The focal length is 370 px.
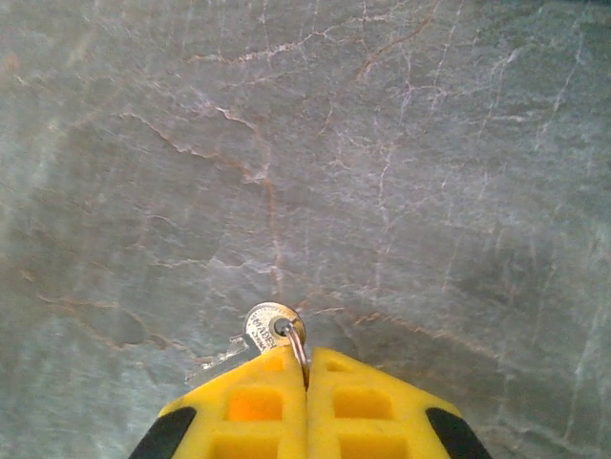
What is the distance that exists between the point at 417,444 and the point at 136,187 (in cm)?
16.3

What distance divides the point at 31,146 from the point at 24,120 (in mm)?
22

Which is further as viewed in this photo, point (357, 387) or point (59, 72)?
point (59, 72)

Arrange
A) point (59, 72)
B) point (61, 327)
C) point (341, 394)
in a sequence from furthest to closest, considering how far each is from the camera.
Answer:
point (59, 72) → point (61, 327) → point (341, 394)

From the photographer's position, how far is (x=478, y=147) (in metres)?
0.112

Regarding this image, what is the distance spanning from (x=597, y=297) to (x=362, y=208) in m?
0.068

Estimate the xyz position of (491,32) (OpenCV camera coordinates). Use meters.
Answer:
(0.057, -0.060, 0.115)

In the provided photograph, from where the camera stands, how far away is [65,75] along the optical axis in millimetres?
217

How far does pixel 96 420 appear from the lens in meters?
0.165

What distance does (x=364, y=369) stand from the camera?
7.9 centimetres

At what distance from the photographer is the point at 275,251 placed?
5.40 inches

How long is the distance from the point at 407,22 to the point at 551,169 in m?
0.069

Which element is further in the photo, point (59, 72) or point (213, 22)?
point (59, 72)

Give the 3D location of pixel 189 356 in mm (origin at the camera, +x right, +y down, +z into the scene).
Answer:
(-48, 52, 148)

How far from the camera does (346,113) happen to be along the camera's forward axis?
13.3cm

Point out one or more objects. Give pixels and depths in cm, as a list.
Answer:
- key [269,326]: 13.2 cm
- table [382,143]: 12.5 cm

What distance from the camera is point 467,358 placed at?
0.105 meters

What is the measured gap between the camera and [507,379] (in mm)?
100
